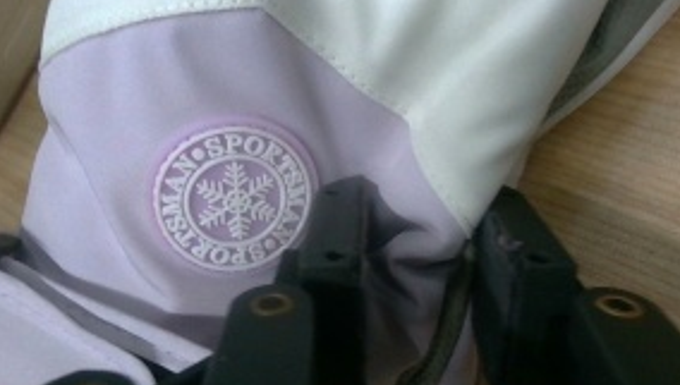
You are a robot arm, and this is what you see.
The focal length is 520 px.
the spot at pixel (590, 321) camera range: 6.4 cm
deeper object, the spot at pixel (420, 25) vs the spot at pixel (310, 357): the spot at pixel (420, 25)
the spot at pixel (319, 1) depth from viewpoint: 8.7 cm
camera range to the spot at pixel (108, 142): 9.4 cm
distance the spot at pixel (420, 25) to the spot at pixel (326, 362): 5.6 cm
